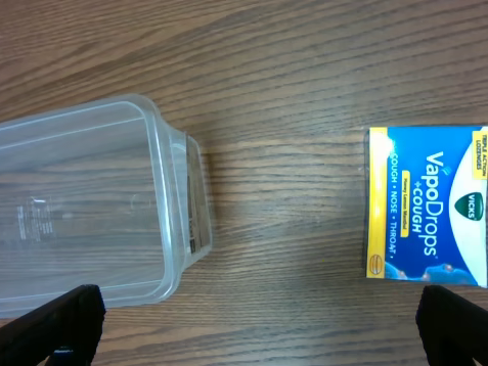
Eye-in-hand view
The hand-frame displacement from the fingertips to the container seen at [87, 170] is 17 cm left, 5 cm down and 23 cm forward.
